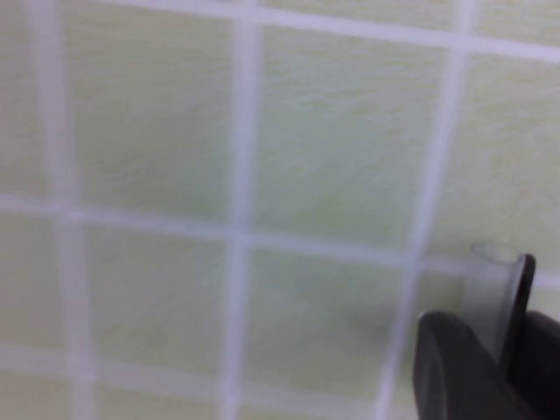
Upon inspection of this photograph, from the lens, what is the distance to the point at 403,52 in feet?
0.392

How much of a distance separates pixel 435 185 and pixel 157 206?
71 millimetres

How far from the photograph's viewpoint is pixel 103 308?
0.156 m

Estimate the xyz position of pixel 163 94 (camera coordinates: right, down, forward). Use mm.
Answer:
(-28, -30, 129)

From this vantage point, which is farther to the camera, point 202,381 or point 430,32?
point 202,381

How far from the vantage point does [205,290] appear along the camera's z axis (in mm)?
148

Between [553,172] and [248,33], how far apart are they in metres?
0.078

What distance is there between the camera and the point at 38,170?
14.2cm

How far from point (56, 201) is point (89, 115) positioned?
2.7cm

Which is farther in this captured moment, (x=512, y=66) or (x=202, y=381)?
(x=202, y=381)

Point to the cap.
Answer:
(489, 292)

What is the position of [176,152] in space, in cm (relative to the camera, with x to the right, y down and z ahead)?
(-2.5, -1.6, 13.4)

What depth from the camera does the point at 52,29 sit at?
0.419ft

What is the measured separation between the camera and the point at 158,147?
5.28 inches

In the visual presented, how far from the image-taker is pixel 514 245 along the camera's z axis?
0.130m

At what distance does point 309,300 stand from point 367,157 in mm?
43

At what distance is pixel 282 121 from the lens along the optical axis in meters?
0.128
